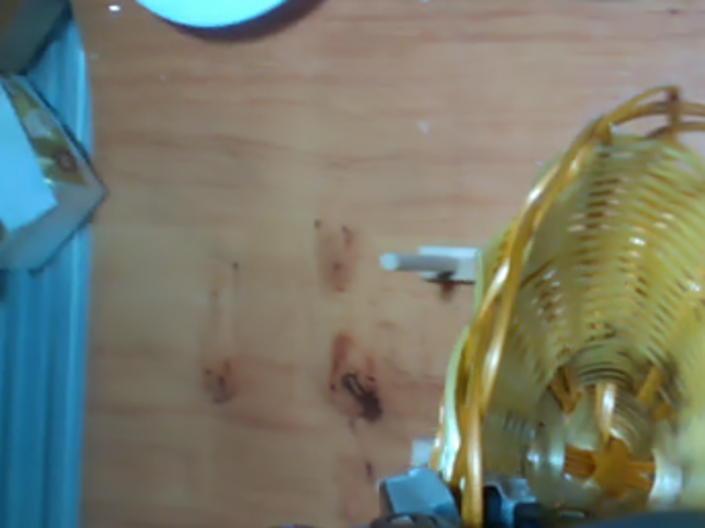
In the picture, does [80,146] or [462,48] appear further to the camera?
[80,146]

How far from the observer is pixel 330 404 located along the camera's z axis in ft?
1.902

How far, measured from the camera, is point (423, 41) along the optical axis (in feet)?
1.835

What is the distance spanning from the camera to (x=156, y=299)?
0.635 m

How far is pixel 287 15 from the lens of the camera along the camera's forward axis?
1.956ft

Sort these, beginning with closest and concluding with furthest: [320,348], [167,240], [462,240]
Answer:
[462,240], [320,348], [167,240]

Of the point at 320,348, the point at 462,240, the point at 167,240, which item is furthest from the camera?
the point at 167,240

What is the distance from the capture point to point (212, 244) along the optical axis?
61.7cm

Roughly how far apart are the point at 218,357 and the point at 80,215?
147mm

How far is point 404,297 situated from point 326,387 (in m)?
0.078

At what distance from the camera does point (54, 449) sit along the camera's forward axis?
673 mm

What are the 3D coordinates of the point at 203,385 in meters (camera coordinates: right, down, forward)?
(-0.100, 0.082, 0.619)

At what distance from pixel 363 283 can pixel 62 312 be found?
0.243m

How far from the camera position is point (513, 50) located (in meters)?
0.537

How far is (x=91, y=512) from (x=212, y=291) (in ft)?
0.629

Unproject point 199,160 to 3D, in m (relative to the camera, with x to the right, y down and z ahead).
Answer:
(-0.103, -0.070, 0.622)

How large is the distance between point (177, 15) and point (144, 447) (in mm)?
293

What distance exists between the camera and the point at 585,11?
521 mm

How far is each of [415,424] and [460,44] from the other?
0.226m

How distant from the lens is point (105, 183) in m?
0.654

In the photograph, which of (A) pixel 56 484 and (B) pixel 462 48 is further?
(A) pixel 56 484

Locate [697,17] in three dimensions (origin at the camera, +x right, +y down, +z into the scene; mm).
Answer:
(178, -128, 498)
